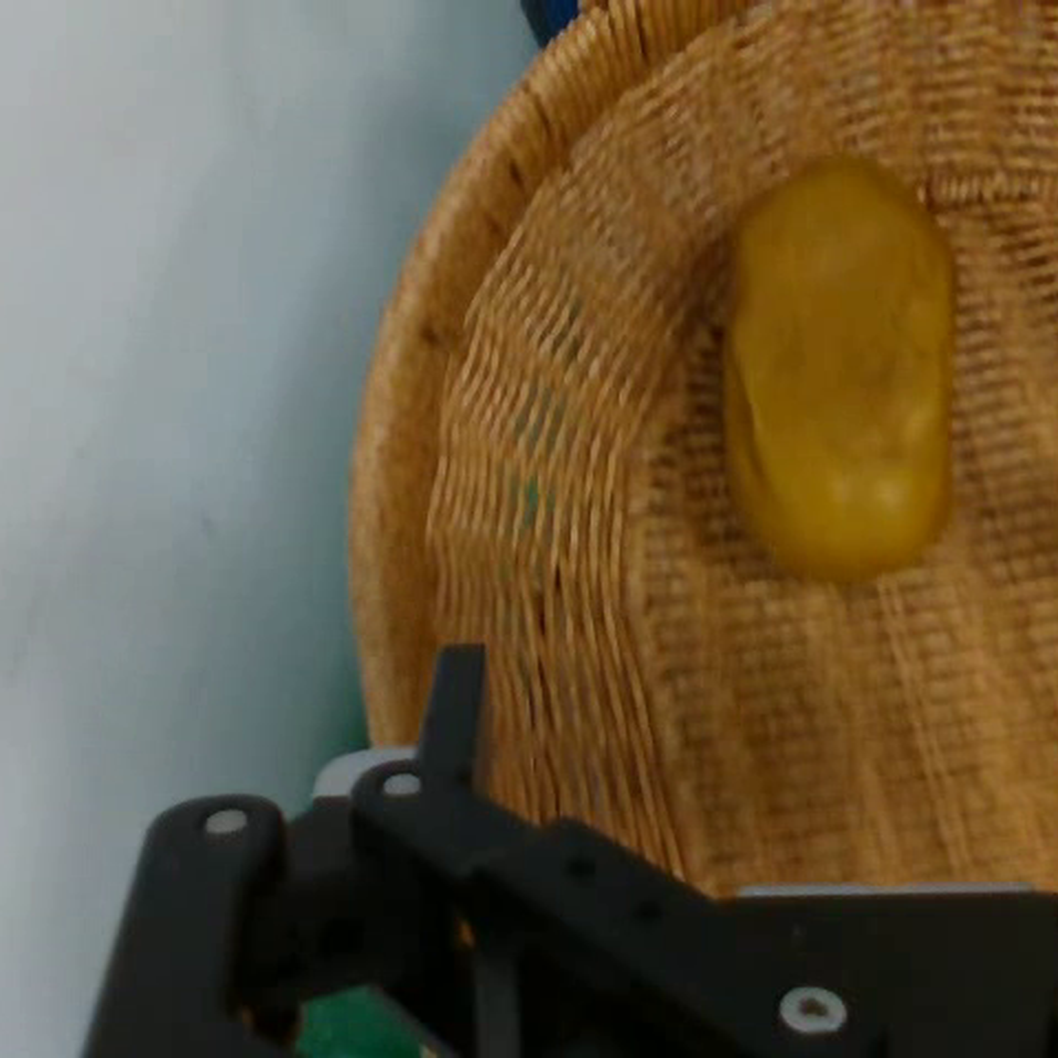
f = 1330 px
**How long is the oblong yellow-brown potato at pixel (843, 373)?**
8.8 centimetres

**Grasp planning: width of the oblong yellow-brown potato at pixel (843, 373)?**
4.4 centimetres

**What's the camera depth reading for the oblong yellow-brown potato at pixel (843, 373)?**
25.8 centimetres

